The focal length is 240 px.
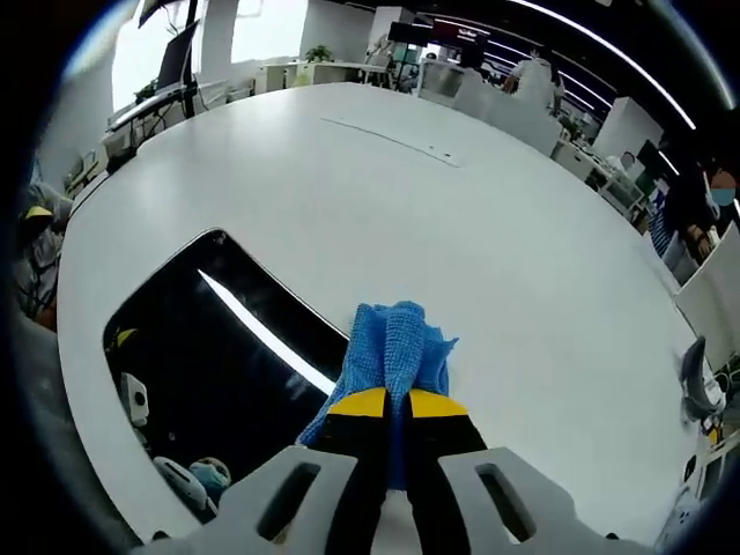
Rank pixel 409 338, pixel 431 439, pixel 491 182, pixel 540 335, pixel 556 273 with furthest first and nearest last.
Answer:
pixel 491 182 → pixel 556 273 → pixel 540 335 → pixel 409 338 → pixel 431 439

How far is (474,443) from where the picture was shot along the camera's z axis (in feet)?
0.206

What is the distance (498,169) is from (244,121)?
1.734 feet

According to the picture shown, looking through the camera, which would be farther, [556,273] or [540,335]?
[556,273]

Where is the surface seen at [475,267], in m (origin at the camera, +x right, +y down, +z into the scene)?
(0.081, -0.013, 0.207)

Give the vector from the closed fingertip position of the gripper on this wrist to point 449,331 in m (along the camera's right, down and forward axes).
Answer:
(0.033, -0.021, 0.034)

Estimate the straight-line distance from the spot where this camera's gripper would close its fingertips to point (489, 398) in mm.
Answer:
61

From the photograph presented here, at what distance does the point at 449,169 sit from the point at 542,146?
708 millimetres

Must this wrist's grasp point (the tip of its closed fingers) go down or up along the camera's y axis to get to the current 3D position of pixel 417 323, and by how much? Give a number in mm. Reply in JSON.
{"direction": "up", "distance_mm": 34}

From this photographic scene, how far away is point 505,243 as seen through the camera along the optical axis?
0.241m

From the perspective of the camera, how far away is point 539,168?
19.78 inches

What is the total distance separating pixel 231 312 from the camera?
0.136m

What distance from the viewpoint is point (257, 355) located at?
0.406ft

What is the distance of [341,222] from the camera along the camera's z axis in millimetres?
210

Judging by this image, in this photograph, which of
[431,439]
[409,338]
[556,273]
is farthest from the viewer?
[556,273]

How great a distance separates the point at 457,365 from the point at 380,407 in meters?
0.079

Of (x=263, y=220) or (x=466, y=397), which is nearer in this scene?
(x=466, y=397)

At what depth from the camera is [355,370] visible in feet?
0.383

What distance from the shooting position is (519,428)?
0.405 ft

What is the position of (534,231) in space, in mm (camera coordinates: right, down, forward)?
(198, -66, 275)

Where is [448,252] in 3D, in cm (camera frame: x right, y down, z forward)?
(5.6, -2.6, 21.1)

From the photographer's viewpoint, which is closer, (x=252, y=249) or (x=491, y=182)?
(x=252, y=249)

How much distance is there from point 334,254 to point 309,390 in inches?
4.09

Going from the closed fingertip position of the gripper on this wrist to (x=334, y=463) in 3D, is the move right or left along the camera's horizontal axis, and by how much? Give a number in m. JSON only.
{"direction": "left", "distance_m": 0.025}

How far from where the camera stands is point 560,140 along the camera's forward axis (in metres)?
1.664

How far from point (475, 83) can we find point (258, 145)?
2.844 feet

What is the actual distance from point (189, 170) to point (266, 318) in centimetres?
29.1
